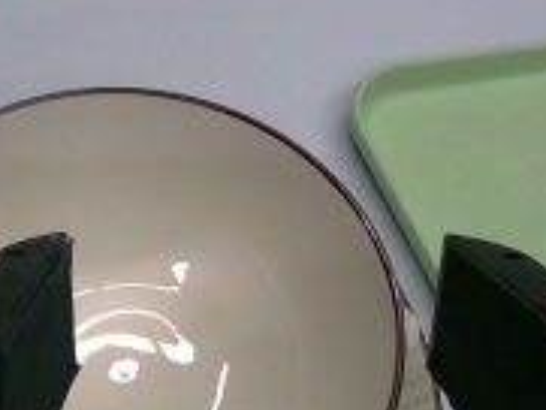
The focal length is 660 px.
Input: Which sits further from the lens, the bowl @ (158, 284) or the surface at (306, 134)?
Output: surface at (306, 134)
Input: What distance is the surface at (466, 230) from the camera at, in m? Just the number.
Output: 0.253
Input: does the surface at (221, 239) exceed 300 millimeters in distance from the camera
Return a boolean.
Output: false
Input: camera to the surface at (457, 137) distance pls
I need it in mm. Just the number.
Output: 283
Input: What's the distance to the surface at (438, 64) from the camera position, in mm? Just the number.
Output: 296
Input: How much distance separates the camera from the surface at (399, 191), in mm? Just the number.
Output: 247
